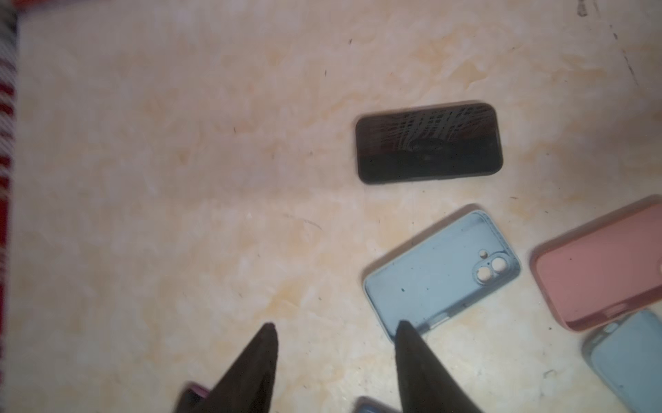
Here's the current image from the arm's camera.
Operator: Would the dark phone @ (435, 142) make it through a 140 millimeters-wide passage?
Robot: yes
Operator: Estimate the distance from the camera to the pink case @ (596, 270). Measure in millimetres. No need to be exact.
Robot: I'd say 228 millimeters.
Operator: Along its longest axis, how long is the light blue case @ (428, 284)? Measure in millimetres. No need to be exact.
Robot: My estimate is 152 millimeters.
